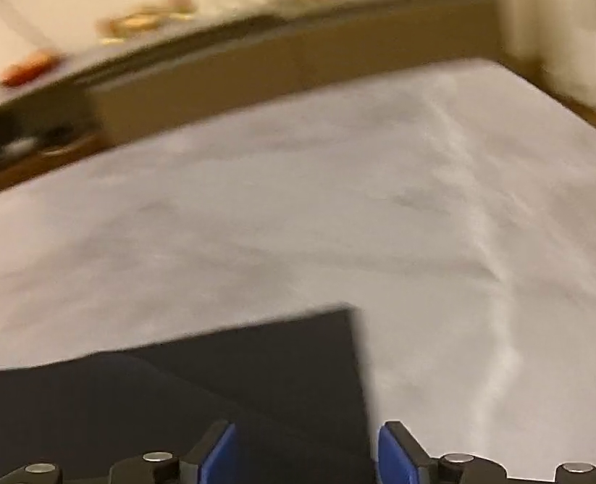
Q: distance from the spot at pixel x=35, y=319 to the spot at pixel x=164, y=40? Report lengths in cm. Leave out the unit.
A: 124
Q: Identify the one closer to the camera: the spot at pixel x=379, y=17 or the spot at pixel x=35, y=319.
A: spot at pixel x=35, y=319
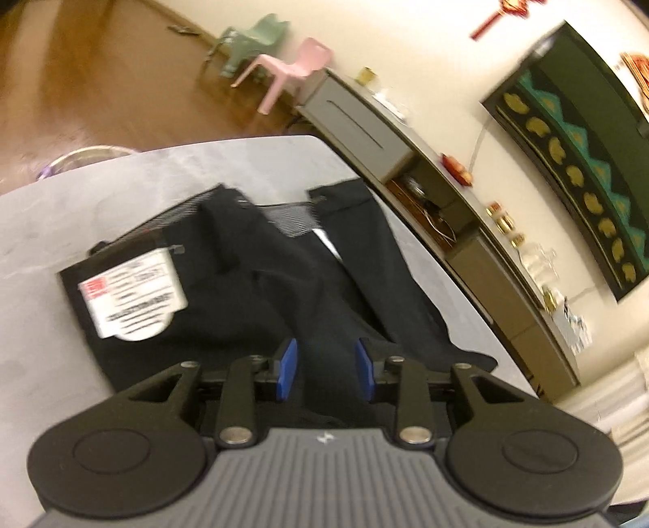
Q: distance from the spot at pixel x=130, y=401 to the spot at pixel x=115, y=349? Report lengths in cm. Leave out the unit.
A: 13
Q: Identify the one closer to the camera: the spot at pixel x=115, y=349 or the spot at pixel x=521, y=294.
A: spot at pixel x=115, y=349
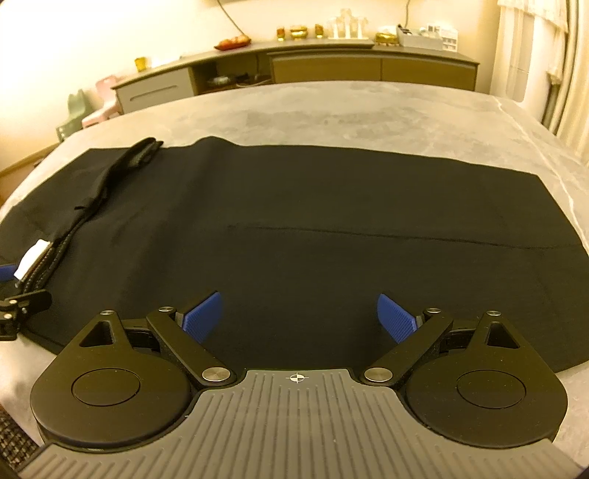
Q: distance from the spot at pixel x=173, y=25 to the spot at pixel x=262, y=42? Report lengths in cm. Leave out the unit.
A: 69
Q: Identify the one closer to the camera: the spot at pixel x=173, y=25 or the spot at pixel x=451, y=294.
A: spot at pixel x=451, y=294
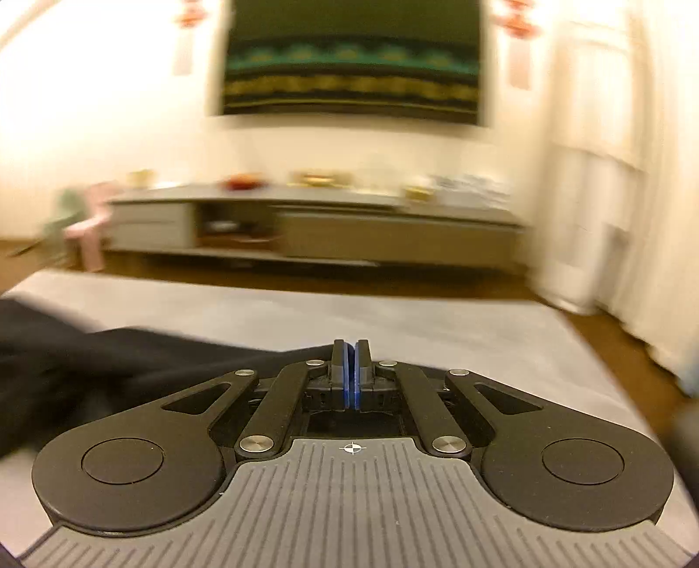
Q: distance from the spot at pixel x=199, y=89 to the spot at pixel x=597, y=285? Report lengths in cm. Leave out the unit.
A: 257
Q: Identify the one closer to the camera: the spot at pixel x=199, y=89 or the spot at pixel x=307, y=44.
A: spot at pixel x=307, y=44
